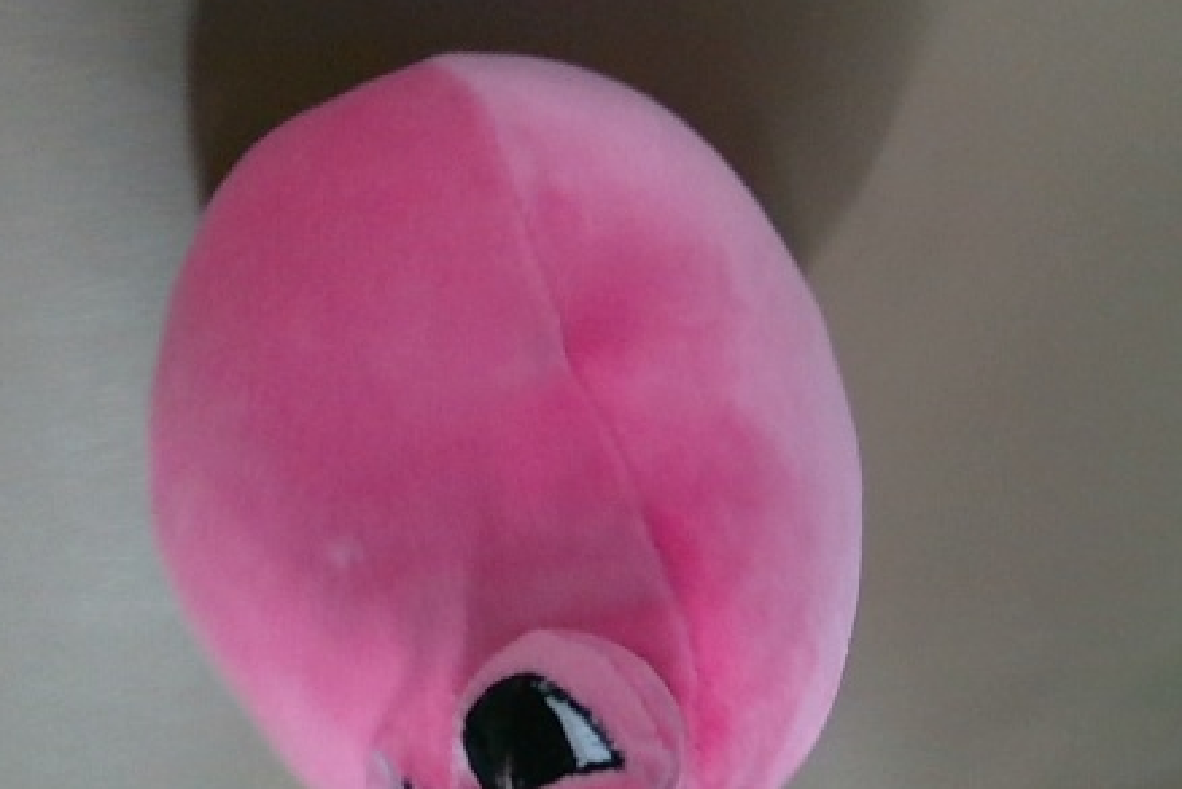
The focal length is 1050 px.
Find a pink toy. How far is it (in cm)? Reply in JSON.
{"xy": [502, 418], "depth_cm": 15.1}
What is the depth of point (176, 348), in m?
0.174
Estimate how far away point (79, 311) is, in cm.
24.4
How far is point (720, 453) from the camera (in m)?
0.153
